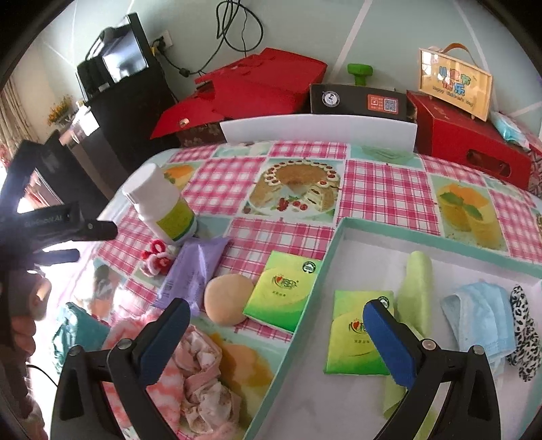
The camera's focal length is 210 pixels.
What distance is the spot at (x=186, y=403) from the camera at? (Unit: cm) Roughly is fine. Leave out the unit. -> 11
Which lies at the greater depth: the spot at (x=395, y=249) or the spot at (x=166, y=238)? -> spot at (x=166, y=238)
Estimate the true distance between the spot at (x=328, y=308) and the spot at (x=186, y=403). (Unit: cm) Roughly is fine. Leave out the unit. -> 14
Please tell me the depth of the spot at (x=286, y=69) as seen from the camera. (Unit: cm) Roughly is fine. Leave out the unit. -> 35
